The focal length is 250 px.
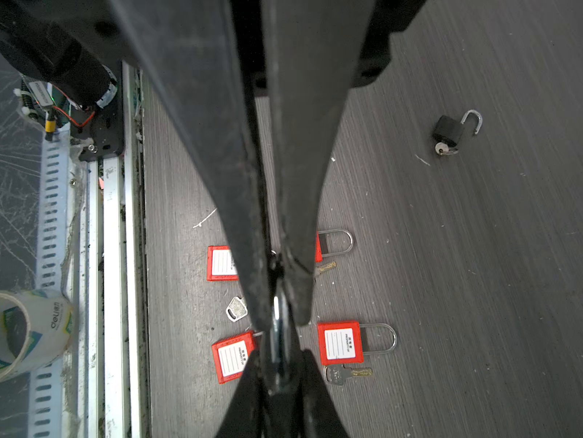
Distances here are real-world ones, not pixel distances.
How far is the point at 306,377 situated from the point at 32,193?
0.443 metres

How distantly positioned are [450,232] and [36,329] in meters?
0.475

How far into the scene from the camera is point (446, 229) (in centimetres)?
31.3

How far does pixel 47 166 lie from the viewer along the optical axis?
32.8 cm

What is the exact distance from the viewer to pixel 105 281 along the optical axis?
299 millimetres

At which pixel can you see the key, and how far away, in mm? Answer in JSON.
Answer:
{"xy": [348, 373], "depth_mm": 277}

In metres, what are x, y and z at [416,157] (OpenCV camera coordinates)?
(0.165, -0.076, 0.334)

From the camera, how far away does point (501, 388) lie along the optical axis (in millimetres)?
276

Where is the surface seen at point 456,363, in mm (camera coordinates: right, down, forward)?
(184, 151, 280)

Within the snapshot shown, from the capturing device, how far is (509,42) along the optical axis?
37.2 centimetres

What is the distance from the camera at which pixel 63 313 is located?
274 mm

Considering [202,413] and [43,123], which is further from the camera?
[43,123]

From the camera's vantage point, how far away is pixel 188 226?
0.316 meters

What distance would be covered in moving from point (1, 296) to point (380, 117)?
1.603ft

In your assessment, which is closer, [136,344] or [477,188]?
[136,344]

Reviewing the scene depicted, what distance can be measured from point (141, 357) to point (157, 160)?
0.237 metres

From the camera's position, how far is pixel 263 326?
65 millimetres
